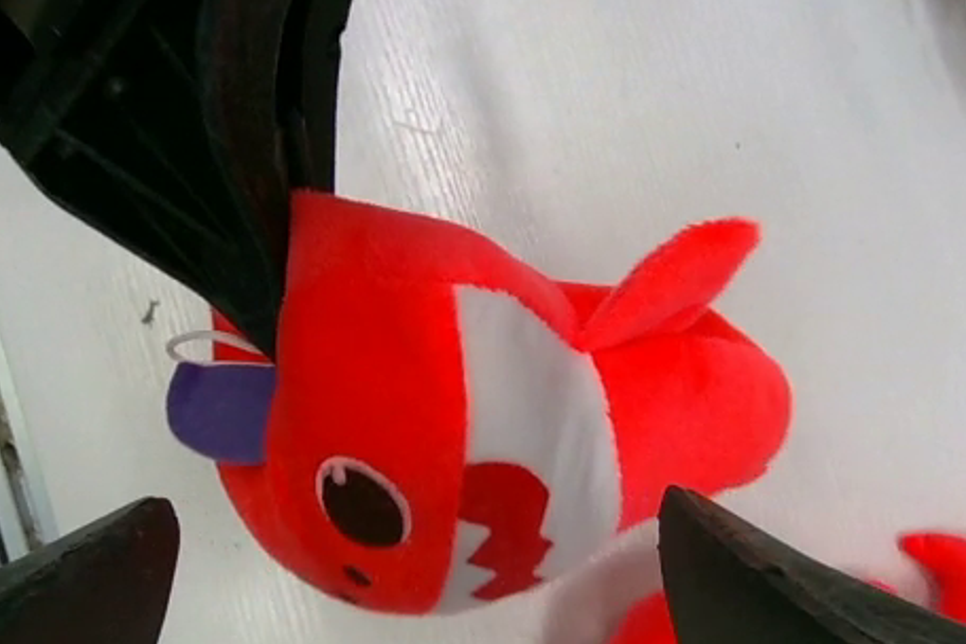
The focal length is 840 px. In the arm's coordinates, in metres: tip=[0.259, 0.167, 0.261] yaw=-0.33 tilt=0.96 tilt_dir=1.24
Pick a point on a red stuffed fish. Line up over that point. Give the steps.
Red stuffed fish: at (462, 420)
Going straight down, the gripper lands at: (422, 506)
Error right in the picture ≈ 0.008 m
Error up in the picture ≈ 0.019 m
Picture right, in the arm's axes = (cos(yaw), sin(yaw)) = (cos(-0.33), sin(-0.33)) = (0.946, -0.324)
Picture up, in the arm's axes = (-sin(yaw), cos(yaw)) = (0.324, 0.946)
Move = error right * picture right + error up * picture up = 0.008 * (0.946, -0.324) + 0.019 * (0.324, 0.946) = (0.014, 0.015) m
Goal = tip + move = (0.259, 0.167) + (0.014, 0.015) = (0.273, 0.182) m
Length of the move = sqrt(0.014^2 + 0.015^2) = 0.021 m
Lined up already (within 0.02 m)? 0.021 >= 0.02, so no
